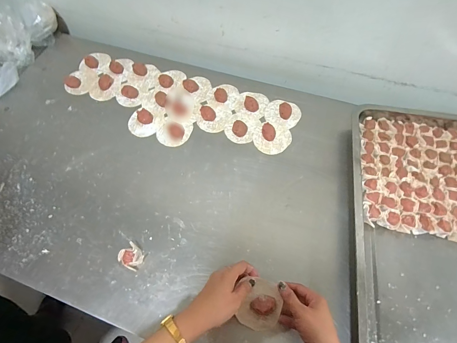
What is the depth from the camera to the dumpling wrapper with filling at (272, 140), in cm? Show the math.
Edges: (252, 139), (292, 139)
Physical size parallel to the image plane: about 8.9 cm
Apparent size = 292 - 252 = 40 px
Focal length: about 280 px
Distance = focal length * physical size / apparent size = 280 * 8.9 / 40 = 62.3 cm
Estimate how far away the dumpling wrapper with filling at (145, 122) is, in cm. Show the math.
Edges: (152, 109), (136, 136)
Physical size parallel to the image plane: about 7.4 cm
Apparent size = sqrt((152 - 136)^2 + (136 - 109)^2) = 31 px
Distance = focal length * physical size / apparent size = 280 * 7.4 / 31 = 66.8 cm
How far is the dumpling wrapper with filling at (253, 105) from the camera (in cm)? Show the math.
Edges: (236, 99), (265, 108)
Physical size parallel to the image plane: about 7.3 cm
Apparent size = sqrt((265 - 236)^2 + (108 - 99)^2) = 30 px
Distance = focal length * physical size / apparent size = 280 * 7.3 / 30 = 68.1 cm
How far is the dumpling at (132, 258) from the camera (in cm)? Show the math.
Edges: (121, 249), (141, 264)
Physical size parallel to the image plane: about 4.5 cm
Apparent size = sqrt((141 - 121)^2 + (264 - 249)^2) = 25 px
Distance = focal length * physical size / apparent size = 280 * 4.5 / 25 = 50.4 cm
